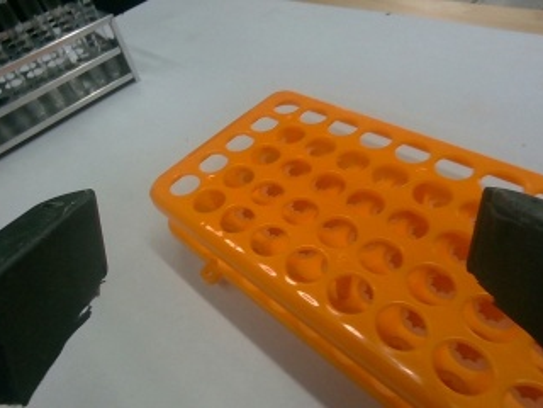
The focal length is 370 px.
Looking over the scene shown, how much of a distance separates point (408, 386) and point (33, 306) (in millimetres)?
118

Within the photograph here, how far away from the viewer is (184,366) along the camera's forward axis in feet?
0.62

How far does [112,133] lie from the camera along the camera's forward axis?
13.78 inches

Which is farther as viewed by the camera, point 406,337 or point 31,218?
point 406,337

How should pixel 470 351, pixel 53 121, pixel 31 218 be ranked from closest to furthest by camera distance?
pixel 31 218 → pixel 470 351 → pixel 53 121

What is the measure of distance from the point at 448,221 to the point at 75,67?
0.37 metres

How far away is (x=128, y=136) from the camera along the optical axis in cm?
34.2

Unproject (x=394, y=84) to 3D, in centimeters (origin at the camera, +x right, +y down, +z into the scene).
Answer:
(10.9, -10.7, 33.2)

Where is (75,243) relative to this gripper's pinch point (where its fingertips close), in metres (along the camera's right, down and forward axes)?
(-0.045, 0.002, -0.038)

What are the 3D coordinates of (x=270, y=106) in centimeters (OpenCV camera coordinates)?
(-0.1, -6.6, 25.1)

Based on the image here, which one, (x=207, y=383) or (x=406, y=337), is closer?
(x=406, y=337)

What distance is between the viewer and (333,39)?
16.12 inches

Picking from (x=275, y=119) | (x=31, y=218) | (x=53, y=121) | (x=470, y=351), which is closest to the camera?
(x=31, y=218)

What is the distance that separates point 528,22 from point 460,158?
0.33 meters

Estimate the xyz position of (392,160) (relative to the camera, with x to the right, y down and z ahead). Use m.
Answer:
(0.064, -0.023, 0.199)

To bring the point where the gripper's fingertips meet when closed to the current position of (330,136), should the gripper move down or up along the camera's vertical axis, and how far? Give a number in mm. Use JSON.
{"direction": "up", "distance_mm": 46}

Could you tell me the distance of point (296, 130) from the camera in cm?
23.2

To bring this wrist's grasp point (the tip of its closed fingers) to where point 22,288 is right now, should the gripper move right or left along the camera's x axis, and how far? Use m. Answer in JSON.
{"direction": "left", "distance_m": 0.046}

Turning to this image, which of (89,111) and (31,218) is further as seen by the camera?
(89,111)

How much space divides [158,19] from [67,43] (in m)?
0.23

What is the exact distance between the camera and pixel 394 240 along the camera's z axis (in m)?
0.16

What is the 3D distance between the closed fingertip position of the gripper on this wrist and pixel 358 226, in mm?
69

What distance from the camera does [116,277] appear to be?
23.4 centimetres

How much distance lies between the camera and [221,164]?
23.3 cm

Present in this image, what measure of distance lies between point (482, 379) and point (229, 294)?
0.428 ft

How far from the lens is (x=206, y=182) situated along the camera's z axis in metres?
0.21

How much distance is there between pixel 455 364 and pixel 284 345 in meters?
0.09
